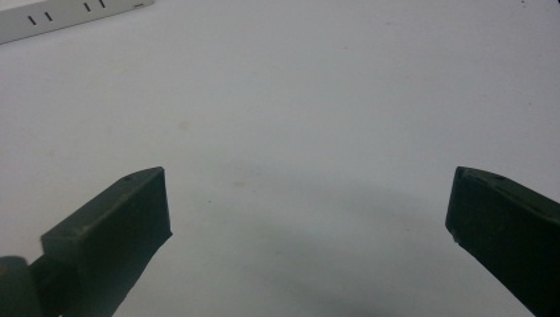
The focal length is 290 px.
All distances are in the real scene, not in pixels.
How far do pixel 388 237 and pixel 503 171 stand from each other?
77 millimetres

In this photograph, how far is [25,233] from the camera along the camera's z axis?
14.4cm

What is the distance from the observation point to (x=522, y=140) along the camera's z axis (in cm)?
16.3

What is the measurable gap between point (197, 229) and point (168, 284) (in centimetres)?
2.7

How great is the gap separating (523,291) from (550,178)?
11.9cm

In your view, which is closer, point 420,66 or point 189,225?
point 189,225

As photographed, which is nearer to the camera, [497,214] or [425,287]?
[497,214]

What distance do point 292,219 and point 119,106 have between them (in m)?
0.144

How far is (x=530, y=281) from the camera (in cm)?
6.5

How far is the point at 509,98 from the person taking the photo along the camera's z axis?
0.183 m

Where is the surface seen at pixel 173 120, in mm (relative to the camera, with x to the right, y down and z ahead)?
(-69, -24, 186)

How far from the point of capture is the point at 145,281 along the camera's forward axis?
128 mm

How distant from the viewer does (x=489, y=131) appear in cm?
16.8

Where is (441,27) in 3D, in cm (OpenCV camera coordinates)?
(13.3, -10.8, 23.4)

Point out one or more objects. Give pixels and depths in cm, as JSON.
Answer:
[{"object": "strip", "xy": [65, 16], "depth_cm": 24.9}]

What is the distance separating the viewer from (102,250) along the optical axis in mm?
62

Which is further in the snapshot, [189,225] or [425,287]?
[189,225]

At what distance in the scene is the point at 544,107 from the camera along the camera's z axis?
0.581 ft
